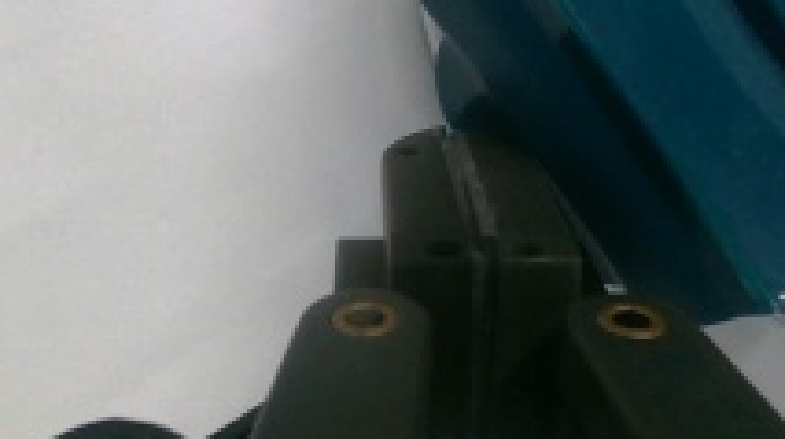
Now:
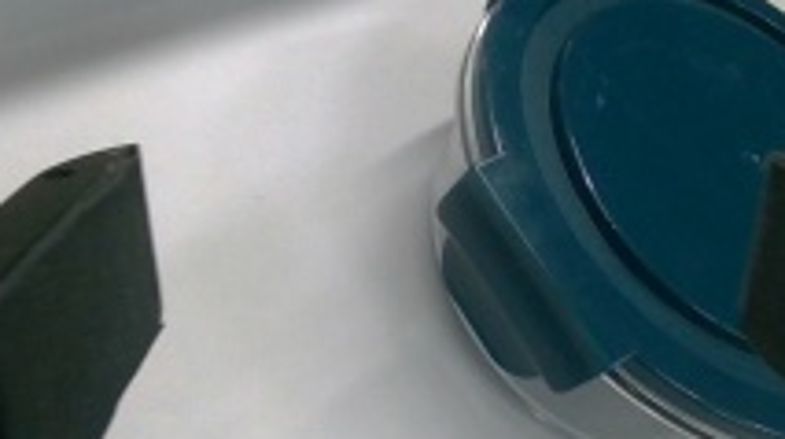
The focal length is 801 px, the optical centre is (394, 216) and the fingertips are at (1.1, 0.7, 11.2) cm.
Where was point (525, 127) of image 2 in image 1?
out of view
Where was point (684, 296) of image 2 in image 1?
out of view
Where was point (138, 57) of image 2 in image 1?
out of view
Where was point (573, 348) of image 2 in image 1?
[697, 259]
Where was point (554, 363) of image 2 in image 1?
[665, 283]
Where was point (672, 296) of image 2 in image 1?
out of view
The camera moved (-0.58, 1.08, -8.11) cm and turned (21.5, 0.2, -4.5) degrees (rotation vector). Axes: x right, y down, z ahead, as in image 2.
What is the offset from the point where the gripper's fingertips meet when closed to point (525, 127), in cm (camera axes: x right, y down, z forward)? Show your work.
Match in image 1: out of view, so can't triangulate
Depth by eye ≈ 17.4 cm
Right of the camera = (x - centre x) × depth / focal length = (525 - 394) × 17.4 / 801 = 2.8 cm
Down from the camera = (y - centre y) × depth / focal length = (127 - 216) × 17.4 / 801 = -1.9 cm
Offset = (right, down, depth) - fingertips = (2.8, -1.9, 17.4) - (1.1, 0.7, 11.2) = (1.7, -2.6, 6.2) cm
Would the fingertips close on that exact spot? no
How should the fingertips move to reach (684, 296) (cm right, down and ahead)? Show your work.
Match in image 1: out of view, so can't triangulate
Depth by eye ≈ 16.3 cm
Right of the camera = (x - centre x) × depth / focal length = (684 - 394) × 16.3 / 801 = 5.9 cm
Down from the camera = (y - centre y) × depth / focal length = (296 - 216) × 16.3 / 801 = 1.6 cm
Offset = (right, down, depth) - fingertips = (5.9, 1.6, 16.3) - (1.1, 0.7, 11.2) = (4.8, 0.9, 5.1) cm
Would the fingertips close on that exact spot? no
